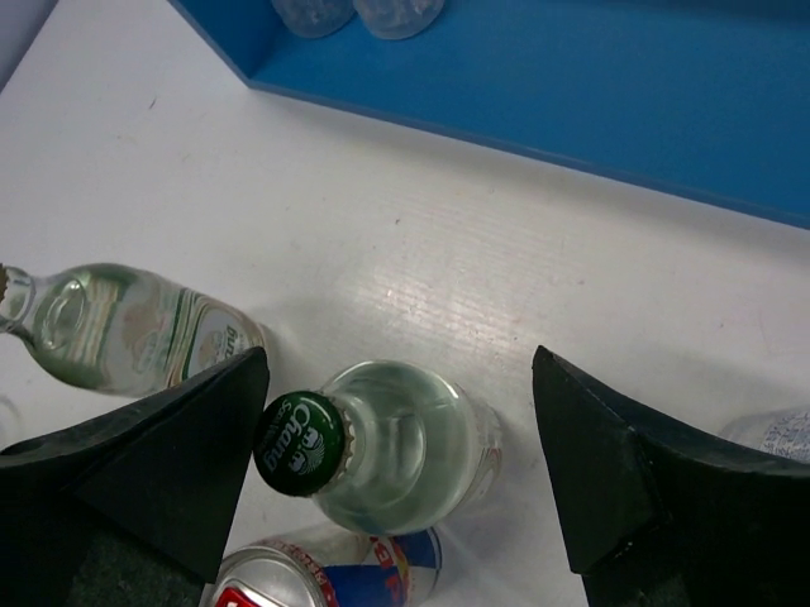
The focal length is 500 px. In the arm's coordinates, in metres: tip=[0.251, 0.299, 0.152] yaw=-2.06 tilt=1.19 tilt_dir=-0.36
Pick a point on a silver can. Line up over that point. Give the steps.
Silver can: pixel (324, 565)
Going straight down, the gripper lands at: (427, 376)
Error right in the image ≈ -0.033 m
Error up in the image ≈ -0.062 m
Image right, in the arm's axes = (cos(yaw), sin(yaw)) = (cos(-2.06), sin(-2.06)) = (-0.470, -0.883)
Image up, in the arm's axes = (-sin(yaw), cos(yaw)) = (0.883, -0.470)
Move = error right · image right + error up · image up = -0.033 · (-0.470, -0.883) + (-0.062) · (0.883, -0.470) = (-0.039, 0.058) m
New position = tip + move = (0.251, 0.299) + (-0.039, 0.058) = (0.212, 0.357) m
Distance to move = √((-0.039)² + 0.058²) = 0.070 m
Already lined up (within 0.02 m)? 0.070 ≥ 0.02, so no
